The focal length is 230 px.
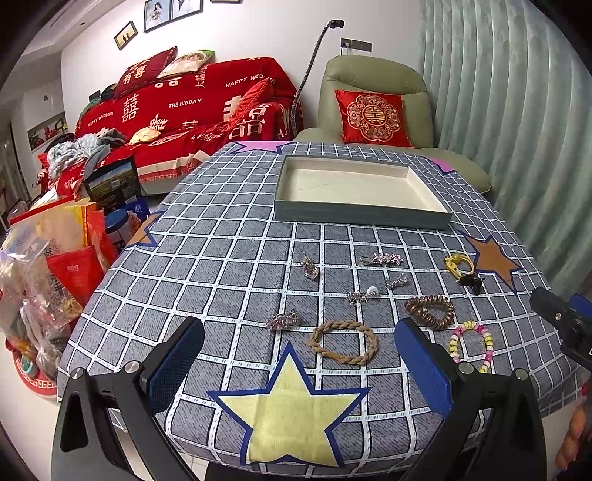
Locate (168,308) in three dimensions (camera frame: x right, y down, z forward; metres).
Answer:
(-0.144, 0.061, 0.219)

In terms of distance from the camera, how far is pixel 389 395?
158mm

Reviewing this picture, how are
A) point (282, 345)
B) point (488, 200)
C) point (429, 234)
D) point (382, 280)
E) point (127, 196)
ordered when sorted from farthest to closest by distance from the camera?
point (488, 200) → point (127, 196) → point (429, 234) → point (382, 280) → point (282, 345)

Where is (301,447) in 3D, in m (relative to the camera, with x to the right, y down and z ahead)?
(0.002, 0.148, 0.128)

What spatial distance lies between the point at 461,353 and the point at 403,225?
0.214 metres

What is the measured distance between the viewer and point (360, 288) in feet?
0.816

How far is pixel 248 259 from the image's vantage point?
0.279 m

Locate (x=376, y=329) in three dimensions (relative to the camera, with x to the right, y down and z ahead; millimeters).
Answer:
(78, 75, 209)

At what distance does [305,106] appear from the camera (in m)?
1.542

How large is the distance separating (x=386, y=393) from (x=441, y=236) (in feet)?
0.887

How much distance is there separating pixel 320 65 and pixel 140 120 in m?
1.592

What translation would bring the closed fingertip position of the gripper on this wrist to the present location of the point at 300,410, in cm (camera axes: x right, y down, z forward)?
(0.1, 9.1, 2.1)

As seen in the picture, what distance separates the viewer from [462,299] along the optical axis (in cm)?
22.9

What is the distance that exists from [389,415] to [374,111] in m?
1.348

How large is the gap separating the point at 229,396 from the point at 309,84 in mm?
1939

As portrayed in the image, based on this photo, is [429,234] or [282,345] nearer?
[282,345]

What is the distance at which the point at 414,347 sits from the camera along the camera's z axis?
85 mm

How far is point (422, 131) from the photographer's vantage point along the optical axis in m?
1.153

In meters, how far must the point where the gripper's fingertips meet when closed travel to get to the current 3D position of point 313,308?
0.101

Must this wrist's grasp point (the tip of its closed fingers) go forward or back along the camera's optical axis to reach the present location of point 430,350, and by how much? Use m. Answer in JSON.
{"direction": "back", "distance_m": 0.055}

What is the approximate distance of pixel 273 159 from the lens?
0.546 meters

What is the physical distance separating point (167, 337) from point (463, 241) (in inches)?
17.48

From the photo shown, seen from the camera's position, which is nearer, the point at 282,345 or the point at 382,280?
the point at 282,345

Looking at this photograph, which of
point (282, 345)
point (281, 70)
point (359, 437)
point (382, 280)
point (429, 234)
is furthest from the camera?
point (281, 70)

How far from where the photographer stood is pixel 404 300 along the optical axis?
0.766 ft

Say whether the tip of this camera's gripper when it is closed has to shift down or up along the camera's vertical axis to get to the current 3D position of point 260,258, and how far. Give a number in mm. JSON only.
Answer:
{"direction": "up", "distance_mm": 28}

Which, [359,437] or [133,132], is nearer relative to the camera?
[359,437]
